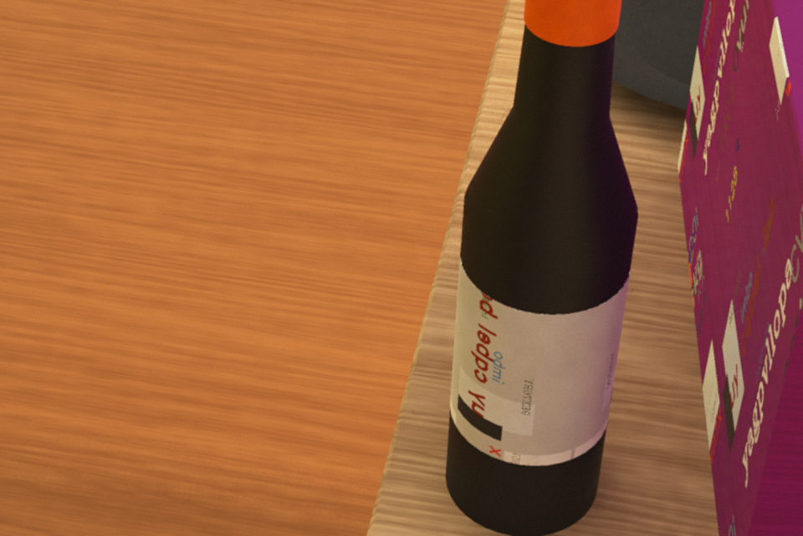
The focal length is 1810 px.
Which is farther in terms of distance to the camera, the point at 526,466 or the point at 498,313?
the point at 526,466

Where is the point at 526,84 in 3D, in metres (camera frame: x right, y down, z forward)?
(0.040, -0.059, 0.578)

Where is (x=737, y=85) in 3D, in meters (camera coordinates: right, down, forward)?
(0.131, -0.071, 0.704)

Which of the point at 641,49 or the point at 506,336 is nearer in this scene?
the point at 506,336

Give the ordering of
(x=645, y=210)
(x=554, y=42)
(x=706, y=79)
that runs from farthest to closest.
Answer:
(x=645, y=210) > (x=706, y=79) > (x=554, y=42)

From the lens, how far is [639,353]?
0.768 m

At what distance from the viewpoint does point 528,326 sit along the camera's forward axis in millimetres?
619

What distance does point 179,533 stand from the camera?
1.598m

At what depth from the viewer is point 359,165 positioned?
2003 millimetres

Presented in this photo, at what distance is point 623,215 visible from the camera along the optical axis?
60.5 cm

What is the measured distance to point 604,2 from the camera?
55.2 cm

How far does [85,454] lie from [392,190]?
48.7 centimetres

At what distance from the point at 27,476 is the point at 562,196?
114.4 centimetres

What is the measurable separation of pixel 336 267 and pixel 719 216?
3.802 feet

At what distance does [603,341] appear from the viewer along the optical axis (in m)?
0.633

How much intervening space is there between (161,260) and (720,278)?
121.3cm

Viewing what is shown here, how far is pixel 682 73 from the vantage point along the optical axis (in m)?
0.918
